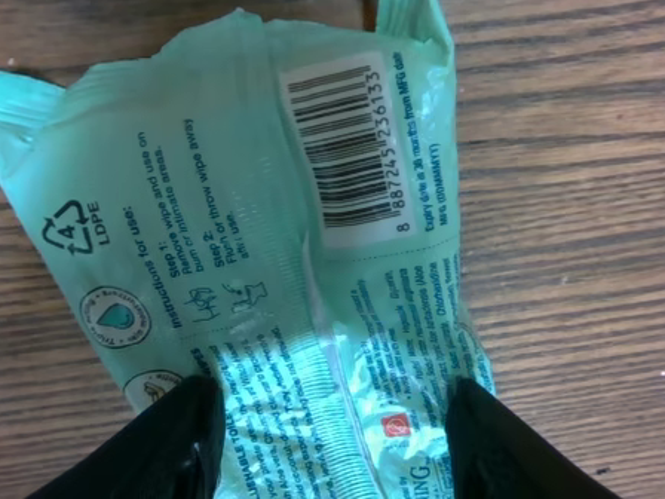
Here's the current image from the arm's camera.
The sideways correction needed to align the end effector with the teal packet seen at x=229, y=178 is 1.5 centimetres left.
